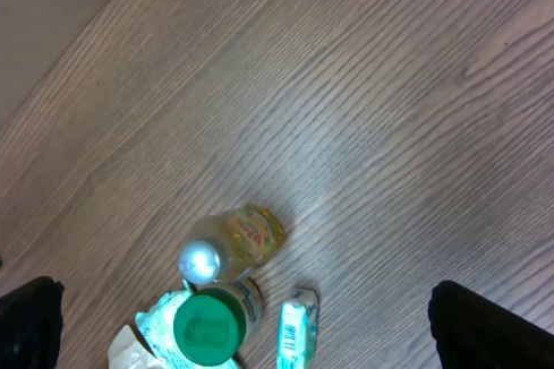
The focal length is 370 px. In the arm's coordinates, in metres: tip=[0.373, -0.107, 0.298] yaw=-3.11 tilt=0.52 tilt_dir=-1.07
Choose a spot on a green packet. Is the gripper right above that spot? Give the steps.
Green packet: pixel (299, 310)
Going straight down, the gripper lands at: (329, 206)
Offset right in the picture ≈ -0.025 m
Offset up in the picture ≈ -0.094 m
Picture right, in the arm's axes = (cos(yaw), sin(yaw)) = (cos(-3.11), sin(-3.11)) = (-1.000, -0.032)
Picture up, in the arm's axes = (-sin(yaw), cos(yaw)) = (0.032, -1.000)
Move = offset right × picture right + offset up × picture up = -0.025 × (-1.000, -0.032) + (-0.094) × (0.032, -1.000) = (0.022, 0.095) m
Target = tip + move = (0.373, -0.107) + (0.022, 0.095) = (0.395, -0.012) m
Distance to move = √(0.022² + 0.095²) = 0.098 m
Lined up (within 0.02 m)? 0.098 ≥ 0.02, so no
